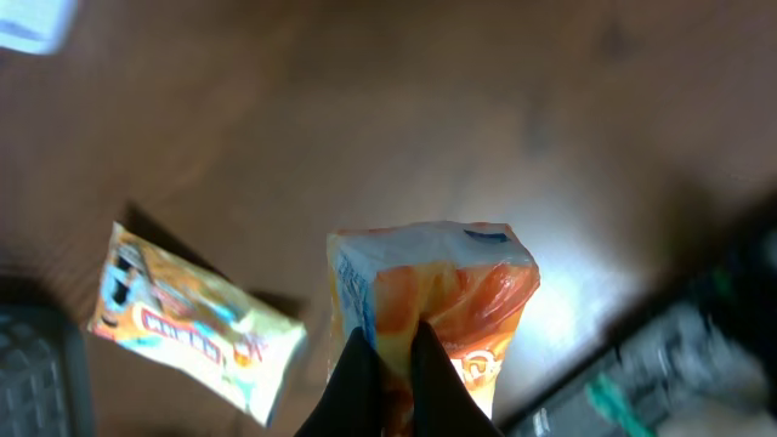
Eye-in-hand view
For this image, determine the depth of the packet at 174,313. Use cm. Digits only.
Answer:
36.1
What's the end-to-end length of the packet at 174,313, in cm? Digits only.
Answer:
19.7
